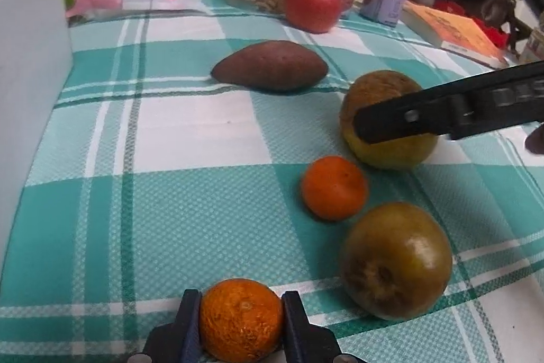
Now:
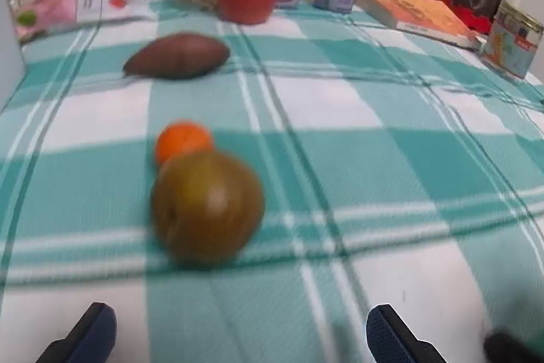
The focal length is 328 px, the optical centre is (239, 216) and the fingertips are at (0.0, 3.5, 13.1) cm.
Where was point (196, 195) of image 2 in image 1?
[416, 259]
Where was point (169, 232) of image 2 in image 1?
[377, 293]
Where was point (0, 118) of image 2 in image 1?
[53, 119]
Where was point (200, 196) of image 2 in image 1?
[420, 260]
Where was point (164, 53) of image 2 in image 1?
[263, 63]
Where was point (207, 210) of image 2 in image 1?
[427, 274]
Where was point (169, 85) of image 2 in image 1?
[268, 99]
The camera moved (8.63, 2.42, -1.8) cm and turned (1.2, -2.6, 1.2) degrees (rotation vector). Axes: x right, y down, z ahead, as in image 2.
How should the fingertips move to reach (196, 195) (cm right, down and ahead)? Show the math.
In image 1: (416, 259)
Lens distortion: too large to triangulate
Estimated depth ≈ 12.0 cm
Right of the camera = (x - centre x) × depth / focal length = (196 - 239) × 12.0 / 328 = -1.6 cm
Down from the camera = (y - centre y) × depth / focal length = (195 - 216) × 12.0 / 328 = -0.8 cm
Offset = (right, down, depth) - fingertips = (-1.6, -0.8, 12.0) - (0.0, 3.5, 13.1) = (-1.6, -4.3, -1.1) cm
Would closing now pinch that exact spot? no
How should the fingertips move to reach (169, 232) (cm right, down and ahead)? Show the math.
In image 1: (377, 293)
Lens distortion: significant, but it mostly cancels in the depth
Without the rotation = (377, 293) rotated by (-1.2, 2.6, -1.2) degrees = (397, 299)
Parallax in x = 397 - 169 = 228 px
Pixels from centre = 397 - 239 = 158 px
Depth = (focal length × move right - pixels from centre × move ahead) / parallax = (328 × 8.63 - 158 × (-1.8)) / 228 = (2830.64 - (-284.4)) / 228 = 3115.04 / 228 = 13.7 cm
Right of the camera = (x - centre x) × depth / focal length = (169 - 239) × 13.7 / 328 = -2.9 cm
Down from the camera = (y - centre y) × depth / focal length = (232 - 216) × 13.7 / 328 = 0.7 cm
Offset = (right, down, depth) - fingertips = (-2.9, 0.7, 13.7) - (0.0, 3.5, 13.1) = (-2.9, -2.8, 0.6) cm
Would closing now pinch that exact spot? no
